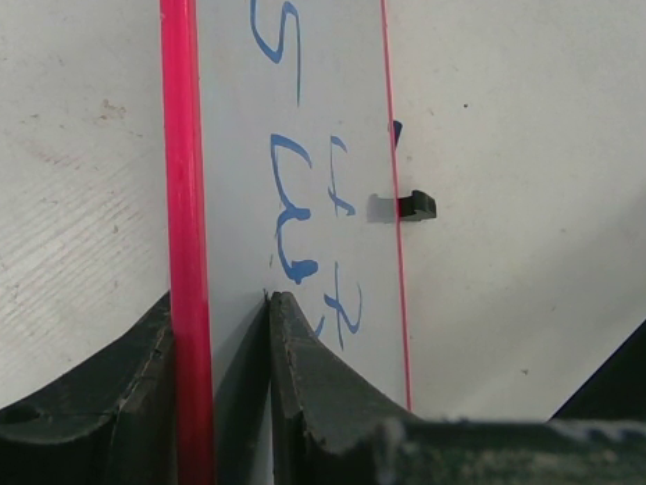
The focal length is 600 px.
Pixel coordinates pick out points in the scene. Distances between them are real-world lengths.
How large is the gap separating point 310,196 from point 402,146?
249 mm

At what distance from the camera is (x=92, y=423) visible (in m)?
0.066

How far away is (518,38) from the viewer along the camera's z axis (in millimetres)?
465

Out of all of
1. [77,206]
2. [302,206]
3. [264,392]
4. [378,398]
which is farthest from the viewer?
[77,206]

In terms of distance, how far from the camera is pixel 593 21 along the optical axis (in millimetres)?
488

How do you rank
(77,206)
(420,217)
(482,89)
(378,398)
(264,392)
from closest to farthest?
(378,398)
(264,392)
(77,206)
(420,217)
(482,89)

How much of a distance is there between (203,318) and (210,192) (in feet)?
0.083

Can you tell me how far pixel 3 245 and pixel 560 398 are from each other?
1.279 ft

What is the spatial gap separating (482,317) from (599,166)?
0.500ft

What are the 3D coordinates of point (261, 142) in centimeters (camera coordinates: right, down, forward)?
(-1.6, -2.5, 15.1)

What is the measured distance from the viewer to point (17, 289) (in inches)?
13.23

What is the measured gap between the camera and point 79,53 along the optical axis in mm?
358

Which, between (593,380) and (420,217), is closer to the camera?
(420,217)

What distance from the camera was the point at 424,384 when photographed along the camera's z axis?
0.417 metres

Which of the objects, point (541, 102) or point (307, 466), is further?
point (541, 102)

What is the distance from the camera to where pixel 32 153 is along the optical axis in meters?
0.345

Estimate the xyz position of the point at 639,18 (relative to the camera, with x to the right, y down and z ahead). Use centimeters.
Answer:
(24.8, -17.7, 50.2)

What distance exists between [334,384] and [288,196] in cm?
8.6

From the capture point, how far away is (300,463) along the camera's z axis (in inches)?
2.75

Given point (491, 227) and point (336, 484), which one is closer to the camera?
point (336, 484)

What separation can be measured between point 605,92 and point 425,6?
0.158 metres

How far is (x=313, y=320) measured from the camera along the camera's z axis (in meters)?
0.184

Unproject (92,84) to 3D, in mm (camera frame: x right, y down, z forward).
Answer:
(-144, -99, 360)
